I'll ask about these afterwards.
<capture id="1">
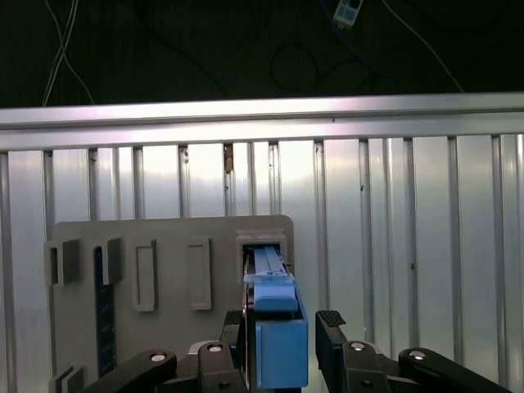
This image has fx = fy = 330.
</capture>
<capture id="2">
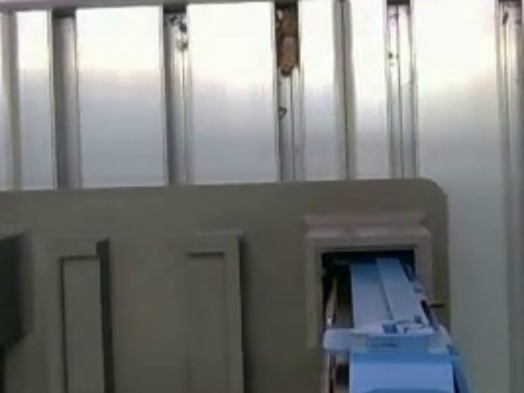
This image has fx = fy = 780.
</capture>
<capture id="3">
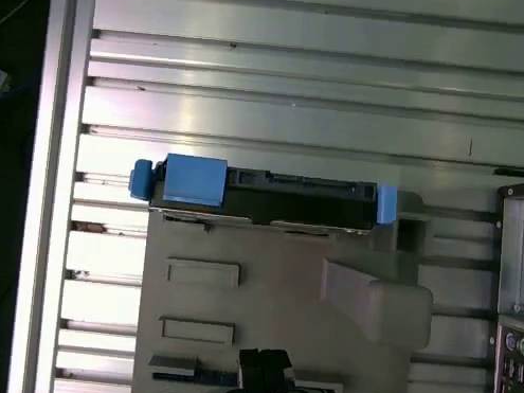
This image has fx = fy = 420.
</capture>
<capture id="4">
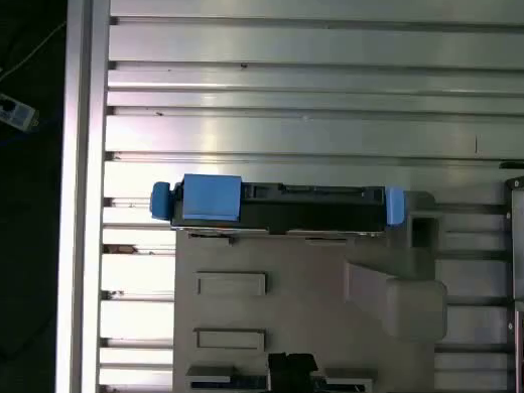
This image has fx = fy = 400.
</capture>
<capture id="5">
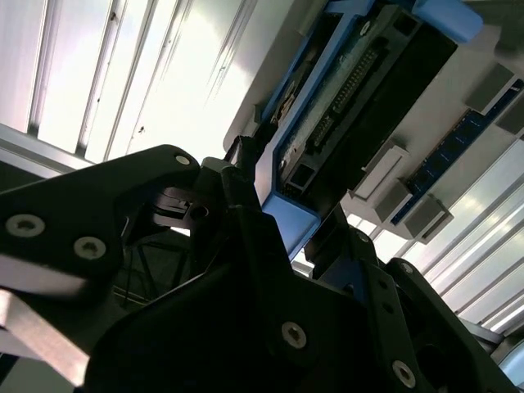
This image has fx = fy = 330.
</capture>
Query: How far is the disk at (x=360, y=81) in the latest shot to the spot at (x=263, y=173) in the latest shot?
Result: approximately 5.4 centimeters
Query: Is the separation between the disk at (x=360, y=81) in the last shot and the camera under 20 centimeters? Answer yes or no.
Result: yes
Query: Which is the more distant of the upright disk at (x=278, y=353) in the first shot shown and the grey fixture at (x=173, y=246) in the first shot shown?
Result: the grey fixture
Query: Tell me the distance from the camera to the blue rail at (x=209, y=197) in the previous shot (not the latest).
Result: approximately 18.4 centimeters
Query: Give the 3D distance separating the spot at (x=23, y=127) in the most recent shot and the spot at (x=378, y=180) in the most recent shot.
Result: approximately 30.0 centimeters
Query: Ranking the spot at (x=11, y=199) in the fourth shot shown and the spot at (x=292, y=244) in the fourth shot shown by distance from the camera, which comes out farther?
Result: the spot at (x=11, y=199) in the fourth shot shown
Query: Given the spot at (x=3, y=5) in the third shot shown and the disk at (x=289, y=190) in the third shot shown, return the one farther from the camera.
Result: the spot at (x=3, y=5) in the third shot shown
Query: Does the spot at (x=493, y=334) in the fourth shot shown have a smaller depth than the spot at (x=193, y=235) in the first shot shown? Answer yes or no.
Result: no
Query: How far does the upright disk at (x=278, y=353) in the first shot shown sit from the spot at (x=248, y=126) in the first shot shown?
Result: approximately 20.4 centimeters
